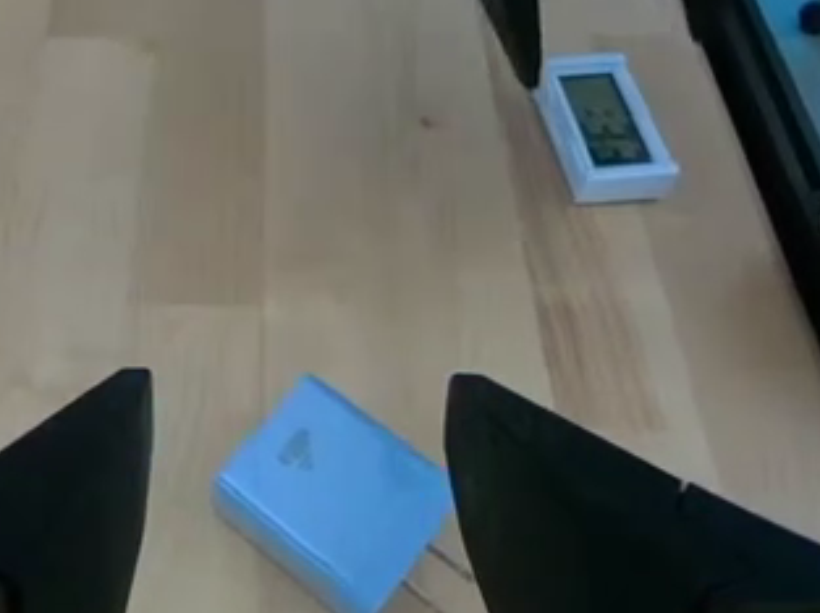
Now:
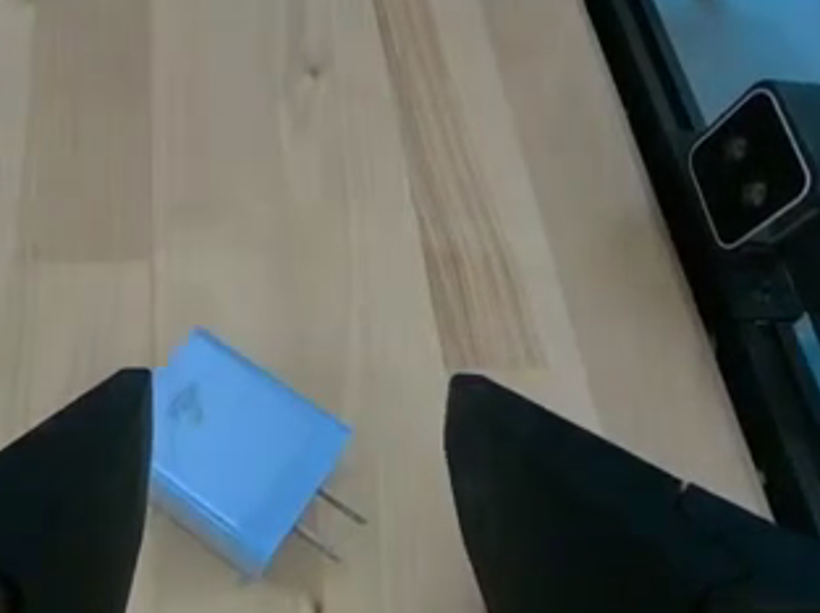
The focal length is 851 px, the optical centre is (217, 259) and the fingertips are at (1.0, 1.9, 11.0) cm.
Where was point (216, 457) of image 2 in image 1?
[325, 504]
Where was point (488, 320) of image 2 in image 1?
[603, 378]
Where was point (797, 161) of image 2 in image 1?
out of view
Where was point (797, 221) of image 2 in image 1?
out of view
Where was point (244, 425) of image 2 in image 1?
[354, 474]
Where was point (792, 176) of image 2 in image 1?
out of view
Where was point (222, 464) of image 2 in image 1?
[331, 511]
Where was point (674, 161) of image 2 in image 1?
[806, 221]
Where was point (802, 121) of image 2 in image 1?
out of view
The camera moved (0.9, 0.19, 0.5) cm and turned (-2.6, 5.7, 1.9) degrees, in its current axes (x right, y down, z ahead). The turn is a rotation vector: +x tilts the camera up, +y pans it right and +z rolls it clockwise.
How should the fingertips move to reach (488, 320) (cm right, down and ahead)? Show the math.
Same point in image 1: (603, 378)
Lens distortion: small, but the shift is too small to rely on once the turn is undone
Depth by eye ≈ 28.7 cm
Right of the camera = (x − centre x) × depth / focal length = (488 − 217) × 28.7 / 851 = 9.1 cm
Down from the camera = (y − centre y) × depth / focal length = (320 − 259) × 28.7 / 851 = 2.1 cm
Offset = (right, down, depth) − fingertips = (9.1, 2.1, 28.7) − (1.0, 1.9, 11.0) = (8.1, 0.2, 17.7) cm
Between the fingers? no
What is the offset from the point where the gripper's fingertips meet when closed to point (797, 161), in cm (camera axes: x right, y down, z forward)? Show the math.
Same point in image 1: out of view, so can't triangulate
Depth by eye ≈ 26.5 cm
Right of the camera ≈ 18.3 cm
Down from the camera ≈ -3.1 cm
Offset = (right, down, depth) − fingertips = (18.3, -3.1, 26.5) − (1.0, 1.9, 11.0) = (17.3, -5.0, 15.5) cm
Between the fingers? no
